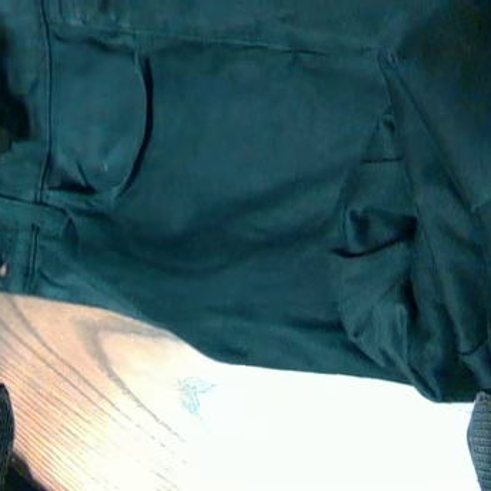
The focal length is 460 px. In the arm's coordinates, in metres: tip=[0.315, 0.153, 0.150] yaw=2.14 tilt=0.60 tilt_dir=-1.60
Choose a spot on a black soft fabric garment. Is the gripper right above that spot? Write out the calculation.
Black soft fabric garment: pixel (364, 186)
Where the gripper would land: (390, 302)
Offset right in the image: about -0.017 m
Offset up in the image: about 0.055 m
Image right, in the arm's axes = (cos(yaw), sin(yaw)) = (cos(2.14), sin(2.14)) = (-0.539, 0.842)
Image up, in the arm's axes = (-sin(yaw), cos(yaw)) = (-0.842, -0.539)
Move = offset right * image right + offset up * image up = -0.017 * (-0.539, 0.842) + 0.055 * (-0.842, -0.539) = (-0.037, -0.044) m
New position = tip + move = (0.315, 0.153) + (-0.037, -0.044) = (0.278, 0.109) m
Length of the move = sqrt((-0.037)^2 + (-0.044)^2) = 0.057 m
Lined up (within 0.02 m)? 0.057 >= 0.02, so no
